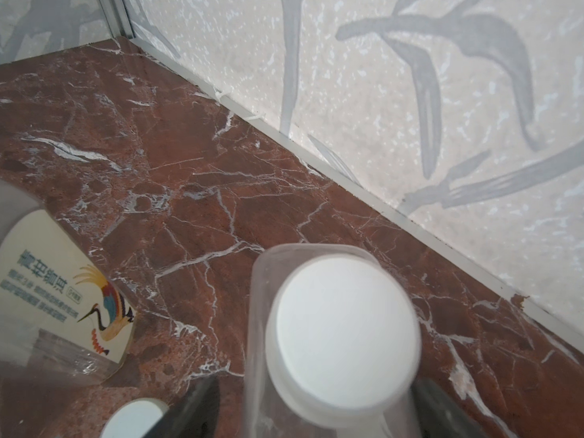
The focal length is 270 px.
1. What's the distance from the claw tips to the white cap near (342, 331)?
The white cap near (342, 331) is located 40 millimeters from the end effector's fingertips.
